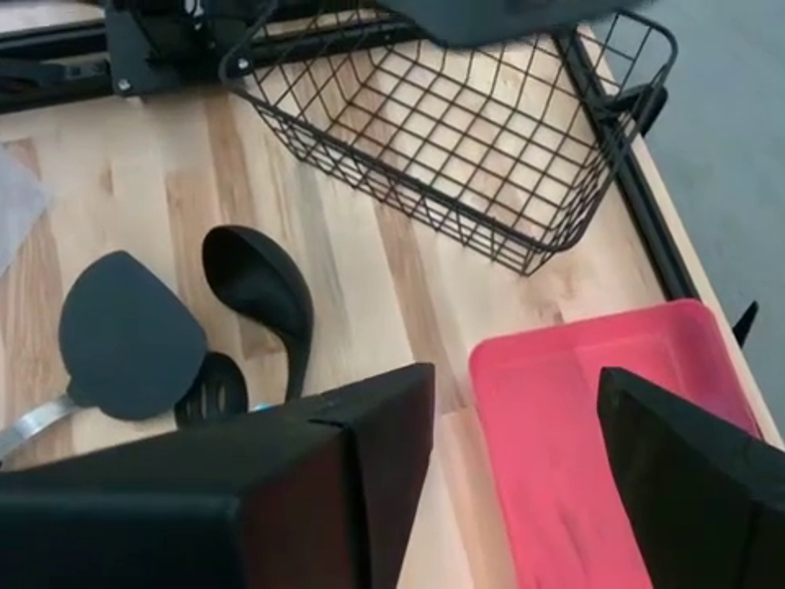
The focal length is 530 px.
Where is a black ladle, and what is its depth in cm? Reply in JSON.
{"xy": [255, 278], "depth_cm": 40.8}
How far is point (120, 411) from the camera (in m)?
0.398
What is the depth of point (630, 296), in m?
0.465
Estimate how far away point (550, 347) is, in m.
0.419
